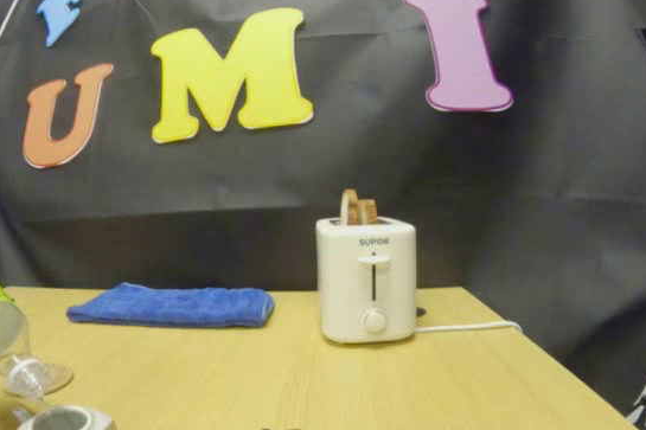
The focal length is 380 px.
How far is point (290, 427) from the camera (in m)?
0.30
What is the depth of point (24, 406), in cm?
30.2
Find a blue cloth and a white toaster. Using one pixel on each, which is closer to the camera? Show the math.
Blue cloth: at (132, 305), depth: about 61.8 cm
White toaster: at (369, 269), depth: about 45.0 cm
Compare the depths: 45.0 < 61.8
Closer: white toaster
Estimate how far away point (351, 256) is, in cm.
45.1
